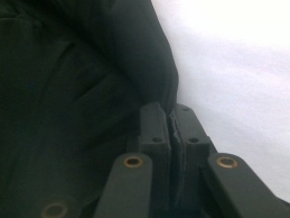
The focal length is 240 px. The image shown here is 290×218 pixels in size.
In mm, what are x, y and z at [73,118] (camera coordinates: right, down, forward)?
(-45, 6, 154)

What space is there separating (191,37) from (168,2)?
1.40 inches

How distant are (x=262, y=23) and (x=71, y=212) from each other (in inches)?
5.91

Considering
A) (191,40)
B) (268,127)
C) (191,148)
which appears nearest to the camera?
(191,148)

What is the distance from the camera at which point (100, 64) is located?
0.164 m

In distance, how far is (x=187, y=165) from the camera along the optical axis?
0.077 meters

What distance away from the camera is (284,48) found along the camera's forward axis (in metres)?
0.138

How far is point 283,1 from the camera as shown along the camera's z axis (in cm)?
15.1

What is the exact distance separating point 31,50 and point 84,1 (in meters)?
0.052

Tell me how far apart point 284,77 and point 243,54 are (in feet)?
0.084

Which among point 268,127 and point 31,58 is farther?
point 31,58

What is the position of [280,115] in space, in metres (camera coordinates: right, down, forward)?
(0.069, 0.003, 0.124)

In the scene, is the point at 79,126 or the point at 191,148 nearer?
the point at 191,148

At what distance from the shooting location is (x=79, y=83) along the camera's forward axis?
0.534ft

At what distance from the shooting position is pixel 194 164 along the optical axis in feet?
0.253

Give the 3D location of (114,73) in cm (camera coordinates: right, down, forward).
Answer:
(-2.0, -2.3, 15.9)

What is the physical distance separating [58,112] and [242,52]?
0.393ft

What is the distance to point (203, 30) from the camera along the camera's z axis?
6.13 inches

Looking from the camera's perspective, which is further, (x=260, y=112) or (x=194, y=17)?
(x=194, y=17)

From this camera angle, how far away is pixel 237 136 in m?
0.123

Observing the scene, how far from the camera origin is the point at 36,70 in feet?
0.552

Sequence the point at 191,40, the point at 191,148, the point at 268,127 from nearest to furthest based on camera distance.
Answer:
the point at 191,148 → the point at 268,127 → the point at 191,40
